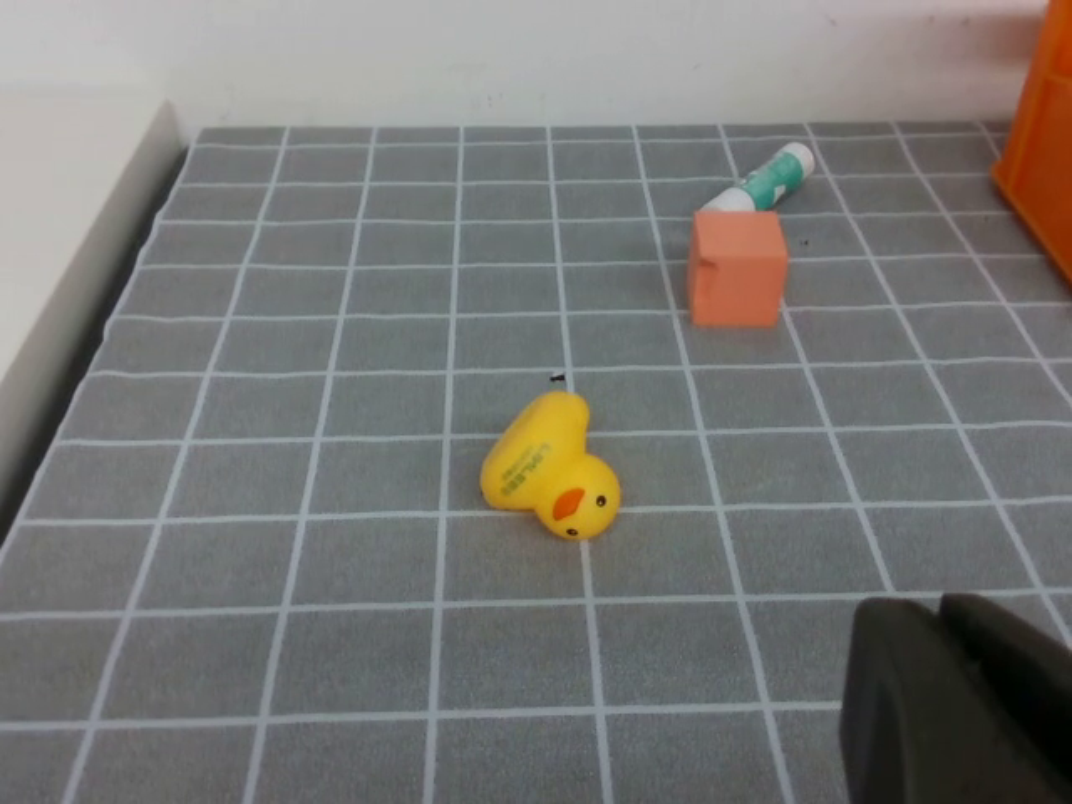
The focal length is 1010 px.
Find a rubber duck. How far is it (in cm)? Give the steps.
Pixel: (538, 469)
Edges: (502, 436), (619, 487)
Size in the image = √((619 - 502)² + (487 - 436)²) = 128 px
True size ≈ 4.3 cm
Depth = focal length · true size / size in the image = 1010 · 4.3 / 128 = 33.9 cm
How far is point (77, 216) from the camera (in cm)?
47.7
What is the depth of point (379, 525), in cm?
35.4
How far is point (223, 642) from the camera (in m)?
0.316
